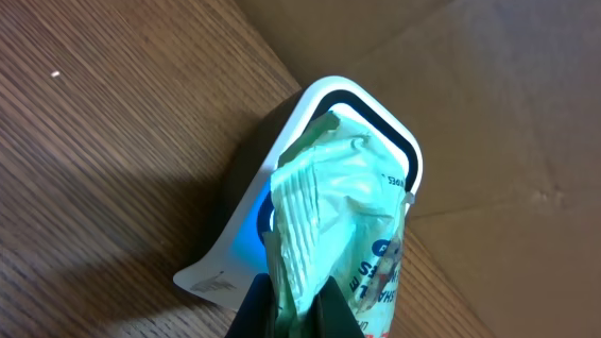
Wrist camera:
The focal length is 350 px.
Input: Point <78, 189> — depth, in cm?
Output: 17.0
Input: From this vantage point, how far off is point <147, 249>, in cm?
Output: 18.1
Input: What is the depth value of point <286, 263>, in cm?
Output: 7.9
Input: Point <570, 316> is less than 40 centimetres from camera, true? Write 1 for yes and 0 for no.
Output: 1
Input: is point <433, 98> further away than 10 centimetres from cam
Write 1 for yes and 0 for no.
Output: 1
